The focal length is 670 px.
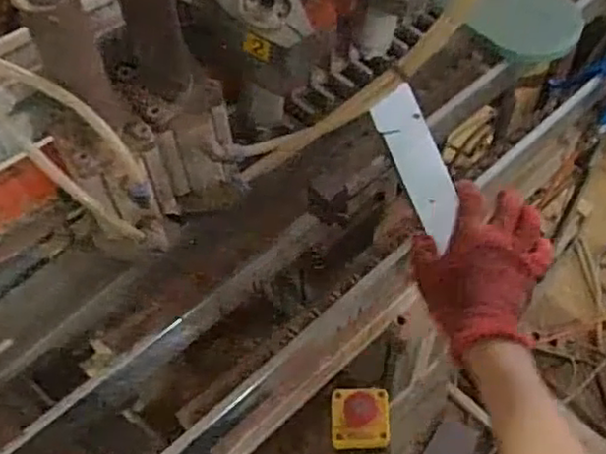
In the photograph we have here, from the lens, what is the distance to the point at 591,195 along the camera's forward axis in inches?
79.45

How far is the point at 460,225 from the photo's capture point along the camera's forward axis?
576 mm

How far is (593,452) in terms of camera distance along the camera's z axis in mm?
1131

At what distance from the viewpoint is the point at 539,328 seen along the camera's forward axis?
5.313ft

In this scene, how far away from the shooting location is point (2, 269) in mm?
634

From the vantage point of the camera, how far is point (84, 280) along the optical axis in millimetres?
711

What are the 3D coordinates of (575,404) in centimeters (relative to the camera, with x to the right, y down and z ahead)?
(67.2, 43.8, 155.8)

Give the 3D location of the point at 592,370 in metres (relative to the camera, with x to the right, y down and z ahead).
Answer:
(0.716, 0.356, 1.561)

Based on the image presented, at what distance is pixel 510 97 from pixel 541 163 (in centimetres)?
23.0

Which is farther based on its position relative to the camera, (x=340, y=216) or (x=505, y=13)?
(x=505, y=13)

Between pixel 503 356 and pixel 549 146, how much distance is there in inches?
19.93

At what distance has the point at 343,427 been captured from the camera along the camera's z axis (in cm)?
77.8

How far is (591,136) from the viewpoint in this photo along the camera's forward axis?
0.88 metres

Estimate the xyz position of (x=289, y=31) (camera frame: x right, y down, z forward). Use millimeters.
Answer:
(-8, -157, 559)

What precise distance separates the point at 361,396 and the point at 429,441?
1.584ft

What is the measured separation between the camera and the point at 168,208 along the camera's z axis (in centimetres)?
58.5

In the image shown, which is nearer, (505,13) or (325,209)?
(325,209)

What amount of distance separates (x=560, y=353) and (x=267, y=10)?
1.32m

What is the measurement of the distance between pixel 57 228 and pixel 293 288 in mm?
238

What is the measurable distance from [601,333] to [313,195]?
1.20 meters
